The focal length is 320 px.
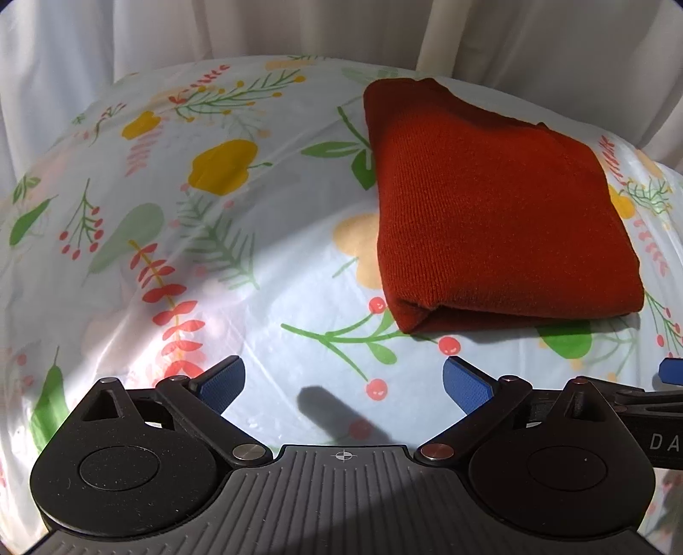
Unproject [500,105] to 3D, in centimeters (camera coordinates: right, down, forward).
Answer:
(21.8, -24.3, 35.6)

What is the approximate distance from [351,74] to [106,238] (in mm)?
361

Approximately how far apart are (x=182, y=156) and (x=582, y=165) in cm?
40.3

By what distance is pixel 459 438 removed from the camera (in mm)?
65

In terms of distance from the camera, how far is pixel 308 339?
202mm

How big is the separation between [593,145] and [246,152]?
0.482 meters

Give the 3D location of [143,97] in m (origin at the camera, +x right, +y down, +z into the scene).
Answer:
(-0.317, -0.293, 0.375)

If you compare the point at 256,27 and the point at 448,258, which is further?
the point at 256,27

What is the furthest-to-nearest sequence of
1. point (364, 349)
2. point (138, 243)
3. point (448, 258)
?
point (138, 243) → point (364, 349) → point (448, 258)

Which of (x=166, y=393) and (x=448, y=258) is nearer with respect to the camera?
(x=166, y=393)

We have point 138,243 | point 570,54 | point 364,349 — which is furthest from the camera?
point 570,54

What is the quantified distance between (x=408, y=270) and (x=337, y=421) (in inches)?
3.79

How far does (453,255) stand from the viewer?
0.167 m

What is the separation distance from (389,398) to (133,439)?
0.152m

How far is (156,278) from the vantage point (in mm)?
218

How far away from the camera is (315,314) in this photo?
0.211 metres

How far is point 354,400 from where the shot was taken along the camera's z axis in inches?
7.18

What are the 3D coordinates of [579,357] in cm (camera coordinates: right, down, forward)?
(17.9, 5.8, 18.9)

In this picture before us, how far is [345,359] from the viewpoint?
0.196 metres

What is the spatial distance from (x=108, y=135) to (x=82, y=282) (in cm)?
26.2

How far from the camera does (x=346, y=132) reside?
1.015 feet

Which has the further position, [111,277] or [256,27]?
[256,27]

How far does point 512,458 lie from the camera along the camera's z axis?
5.4 cm
